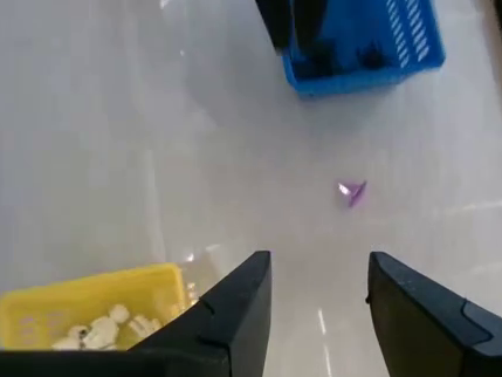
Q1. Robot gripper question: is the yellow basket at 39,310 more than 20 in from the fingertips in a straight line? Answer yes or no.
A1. no

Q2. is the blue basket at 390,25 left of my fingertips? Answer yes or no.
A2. no

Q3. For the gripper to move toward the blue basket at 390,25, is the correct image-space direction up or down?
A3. up

